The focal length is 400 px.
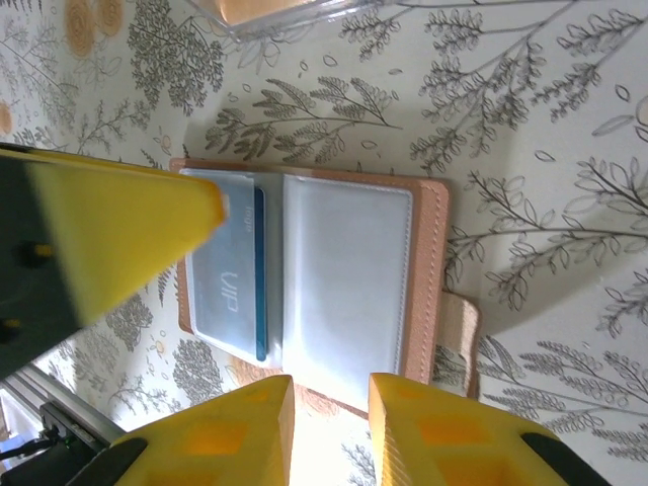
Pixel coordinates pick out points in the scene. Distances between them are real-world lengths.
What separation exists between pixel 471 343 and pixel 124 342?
0.906ft

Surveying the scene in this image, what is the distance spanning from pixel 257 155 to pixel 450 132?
92 millimetres

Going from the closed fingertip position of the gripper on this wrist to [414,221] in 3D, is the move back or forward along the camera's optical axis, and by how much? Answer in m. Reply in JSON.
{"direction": "forward", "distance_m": 0.041}

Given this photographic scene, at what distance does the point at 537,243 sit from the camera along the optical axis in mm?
125

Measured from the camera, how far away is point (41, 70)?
0.306 meters

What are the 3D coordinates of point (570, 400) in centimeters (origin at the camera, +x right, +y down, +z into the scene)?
(8.0, 5.2, 12.8)

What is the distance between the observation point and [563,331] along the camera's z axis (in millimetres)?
125

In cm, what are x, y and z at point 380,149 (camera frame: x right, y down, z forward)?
(2.0, -3.5, 15.0)

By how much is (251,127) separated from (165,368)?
0.622 feet

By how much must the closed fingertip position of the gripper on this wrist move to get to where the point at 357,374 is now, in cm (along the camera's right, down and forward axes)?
(1.2, 1.9, 7.0)

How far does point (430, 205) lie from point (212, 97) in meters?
0.129

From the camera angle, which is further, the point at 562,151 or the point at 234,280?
the point at 234,280

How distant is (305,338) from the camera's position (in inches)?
6.93

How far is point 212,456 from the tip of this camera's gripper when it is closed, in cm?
3.9

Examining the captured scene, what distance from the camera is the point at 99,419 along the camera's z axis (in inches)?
14.73

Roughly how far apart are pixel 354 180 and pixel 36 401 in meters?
0.521

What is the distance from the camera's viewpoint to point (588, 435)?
12.7cm

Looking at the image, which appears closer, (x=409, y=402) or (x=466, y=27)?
(x=409, y=402)

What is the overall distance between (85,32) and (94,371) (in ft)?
0.921

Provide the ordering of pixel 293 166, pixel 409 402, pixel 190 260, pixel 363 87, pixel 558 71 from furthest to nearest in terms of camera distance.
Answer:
1. pixel 190 260
2. pixel 293 166
3. pixel 363 87
4. pixel 558 71
5. pixel 409 402

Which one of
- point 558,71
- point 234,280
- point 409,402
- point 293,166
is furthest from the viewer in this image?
point 234,280

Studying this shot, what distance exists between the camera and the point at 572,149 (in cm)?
11.4

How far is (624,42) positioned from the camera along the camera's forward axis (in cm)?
10.3

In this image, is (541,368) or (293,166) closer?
(541,368)

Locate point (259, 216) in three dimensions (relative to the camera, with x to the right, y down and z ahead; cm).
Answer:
(-3.0, -1.2, 17.6)

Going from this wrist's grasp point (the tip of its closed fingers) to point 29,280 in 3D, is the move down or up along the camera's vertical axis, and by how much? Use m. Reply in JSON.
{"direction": "up", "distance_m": 0.028}

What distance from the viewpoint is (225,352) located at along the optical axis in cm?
23.4
